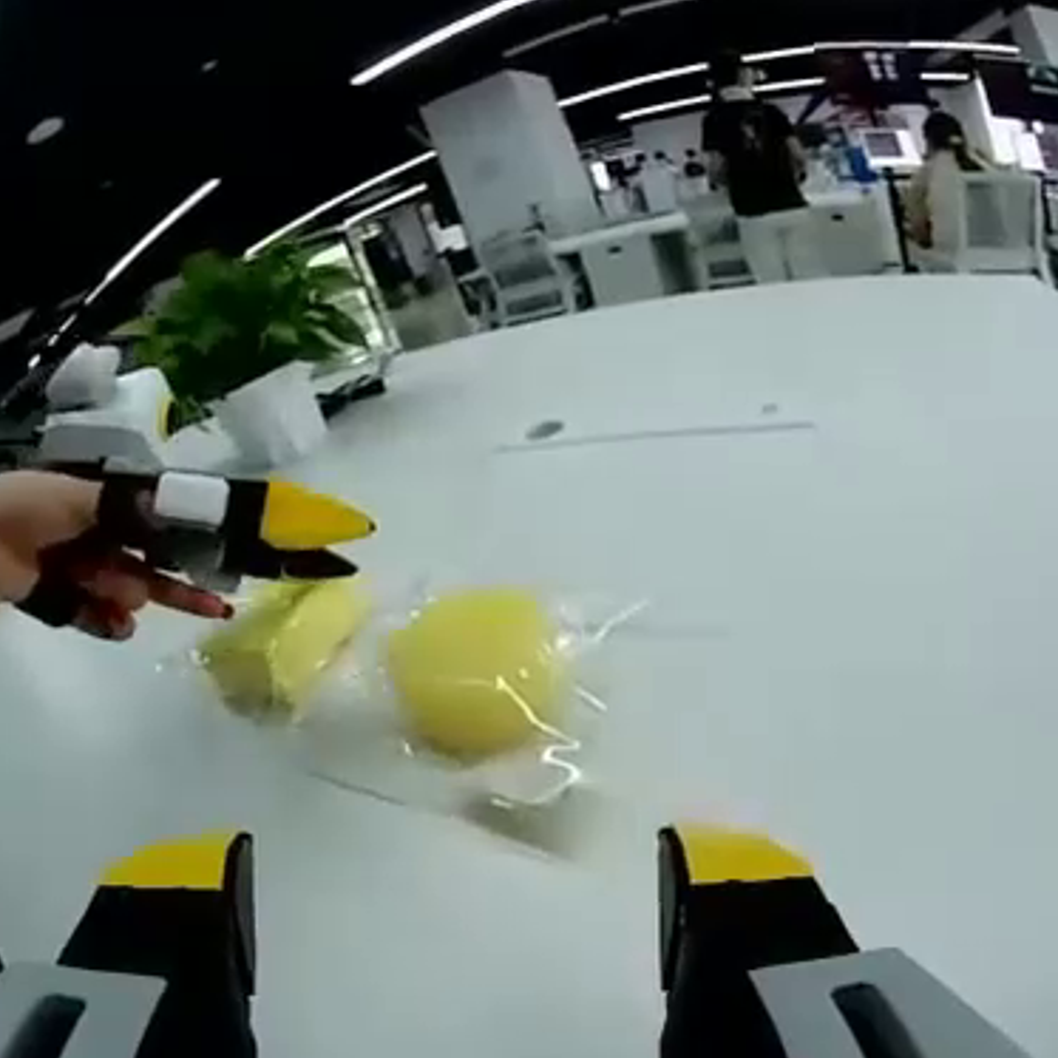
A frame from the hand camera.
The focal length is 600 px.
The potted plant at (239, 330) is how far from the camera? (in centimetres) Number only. 71.7
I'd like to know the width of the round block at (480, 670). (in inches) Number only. 3.0
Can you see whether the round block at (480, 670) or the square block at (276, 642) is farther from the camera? square block
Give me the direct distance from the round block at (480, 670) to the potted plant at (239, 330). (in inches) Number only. 26.3
